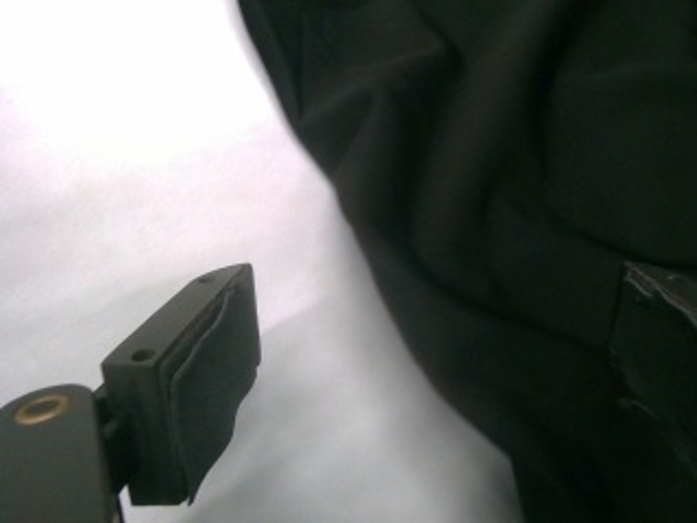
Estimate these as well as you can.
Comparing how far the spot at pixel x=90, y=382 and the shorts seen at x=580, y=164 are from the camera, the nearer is the spot at pixel x=90, y=382.
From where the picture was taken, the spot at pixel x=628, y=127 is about 15.1 cm away.
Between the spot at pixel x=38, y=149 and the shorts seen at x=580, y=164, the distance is 15.9 cm.
